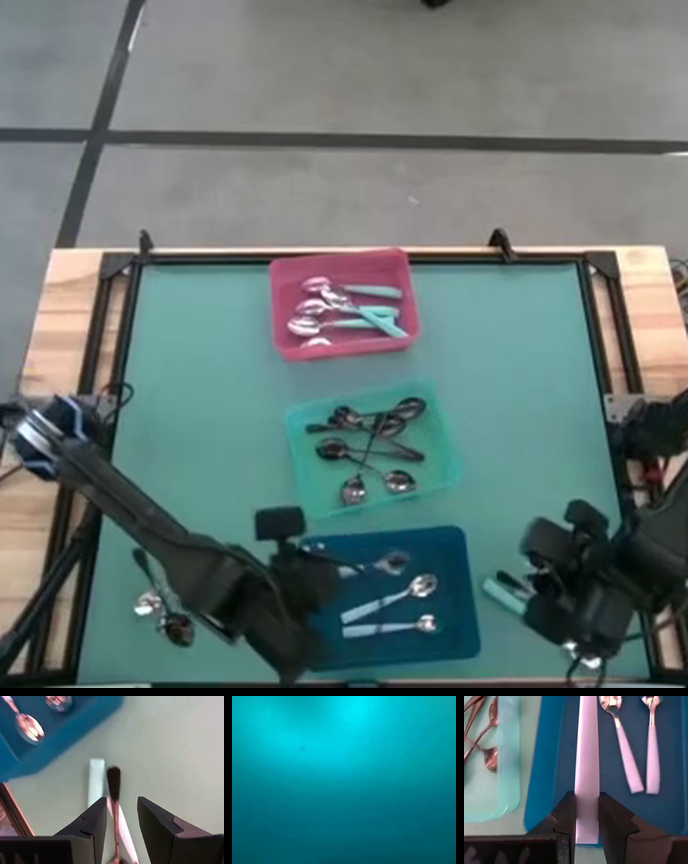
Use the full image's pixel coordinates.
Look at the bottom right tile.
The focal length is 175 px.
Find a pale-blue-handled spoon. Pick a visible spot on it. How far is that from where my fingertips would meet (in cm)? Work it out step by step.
Where the fingertips would meet: pixel (586, 799), depth ≈ 11.0 cm
Pale-blue-handled spoon: pixel (586, 751), depth ≈ 10.9 cm
Forward = object depth − fingertip depth = 10.9 − 11.0 = -0.1 cm
Right of the fingertips ≈ 0.0 cm
Down from the fingertips ≈ -3.0 cm
Straight-line distance = √(forward² + right² + down²) = √((-0.1)² + 0.0² + (-3.0)²) = 3.0 cm
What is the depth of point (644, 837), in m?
0.056
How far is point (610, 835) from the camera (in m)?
0.076
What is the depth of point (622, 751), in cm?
22.2
